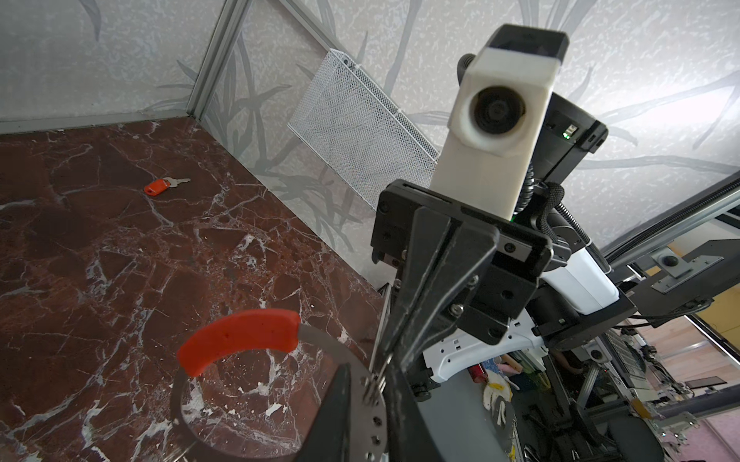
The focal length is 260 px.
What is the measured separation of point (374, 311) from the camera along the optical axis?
71.0cm

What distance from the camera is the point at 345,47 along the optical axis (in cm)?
59.9

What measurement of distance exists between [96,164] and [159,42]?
0.27 metres

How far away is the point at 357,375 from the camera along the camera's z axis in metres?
0.10

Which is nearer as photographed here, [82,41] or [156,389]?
[156,389]

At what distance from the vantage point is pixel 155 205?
1.557 feet

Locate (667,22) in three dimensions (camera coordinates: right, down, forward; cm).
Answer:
(53.9, -35.0, 46.8)

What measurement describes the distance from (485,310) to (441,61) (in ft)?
1.89

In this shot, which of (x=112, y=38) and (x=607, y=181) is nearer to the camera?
(x=112, y=38)

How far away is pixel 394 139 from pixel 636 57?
482 millimetres

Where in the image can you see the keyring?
(239, 336)

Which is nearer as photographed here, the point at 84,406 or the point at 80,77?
the point at 84,406

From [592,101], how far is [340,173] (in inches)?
21.63

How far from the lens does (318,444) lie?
0.06 metres

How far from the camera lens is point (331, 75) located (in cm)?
58.6

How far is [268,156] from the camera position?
75.2 centimetres

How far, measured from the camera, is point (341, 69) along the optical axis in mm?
583

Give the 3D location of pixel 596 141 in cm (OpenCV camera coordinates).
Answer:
(17.2, -6.2, 19.5)
